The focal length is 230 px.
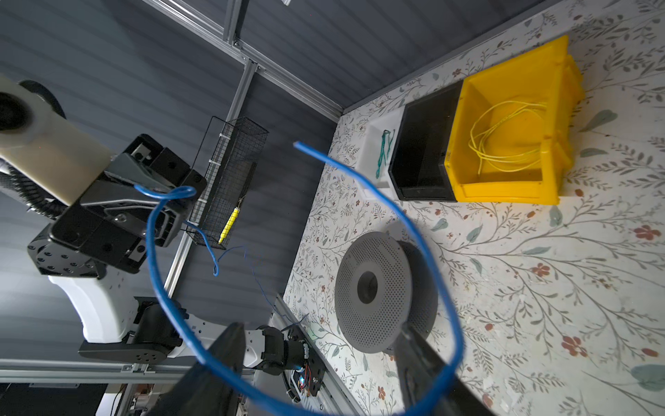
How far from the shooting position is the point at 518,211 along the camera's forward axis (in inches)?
12.75

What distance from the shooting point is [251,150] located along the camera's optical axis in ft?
2.740

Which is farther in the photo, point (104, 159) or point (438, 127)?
point (438, 127)

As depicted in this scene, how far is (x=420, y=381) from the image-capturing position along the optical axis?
2.82 inches

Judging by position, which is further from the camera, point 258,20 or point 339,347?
point 258,20

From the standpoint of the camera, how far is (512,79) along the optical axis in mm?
336

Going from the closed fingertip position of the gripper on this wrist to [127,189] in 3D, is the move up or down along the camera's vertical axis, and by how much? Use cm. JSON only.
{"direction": "up", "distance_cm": 5.9}

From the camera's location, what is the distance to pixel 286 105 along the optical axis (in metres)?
0.900

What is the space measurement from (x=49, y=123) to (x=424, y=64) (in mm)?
719

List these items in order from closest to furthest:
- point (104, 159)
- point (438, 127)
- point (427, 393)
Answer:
point (427, 393), point (104, 159), point (438, 127)

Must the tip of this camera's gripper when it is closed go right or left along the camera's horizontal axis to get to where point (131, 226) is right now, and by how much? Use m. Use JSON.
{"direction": "left", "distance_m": 0.148}

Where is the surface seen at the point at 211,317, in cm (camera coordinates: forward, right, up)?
(82.3, -38.4, -37.9)

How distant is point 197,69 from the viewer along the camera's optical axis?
0.758 meters

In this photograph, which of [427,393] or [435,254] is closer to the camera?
[427,393]

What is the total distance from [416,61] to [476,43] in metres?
0.164

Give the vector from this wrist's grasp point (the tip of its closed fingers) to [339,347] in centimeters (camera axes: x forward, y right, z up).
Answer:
(44.8, 4.5, -26.5)

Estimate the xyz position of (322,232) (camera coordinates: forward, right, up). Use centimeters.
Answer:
(77.9, 0.6, -9.1)

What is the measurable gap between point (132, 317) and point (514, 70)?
2.297ft

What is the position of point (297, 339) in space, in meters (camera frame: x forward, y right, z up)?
(0.685, -0.068, -0.376)

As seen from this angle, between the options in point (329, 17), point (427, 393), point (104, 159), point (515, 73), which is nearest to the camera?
point (427, 393)

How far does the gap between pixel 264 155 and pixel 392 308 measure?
2.228 feet

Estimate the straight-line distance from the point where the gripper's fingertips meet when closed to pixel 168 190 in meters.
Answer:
0.125

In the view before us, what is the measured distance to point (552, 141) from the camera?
0.829 ft

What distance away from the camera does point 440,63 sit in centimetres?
54.8

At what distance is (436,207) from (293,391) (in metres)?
0.587

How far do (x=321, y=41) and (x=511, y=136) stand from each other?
1.778 ft

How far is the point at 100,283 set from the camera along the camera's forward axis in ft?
0.994
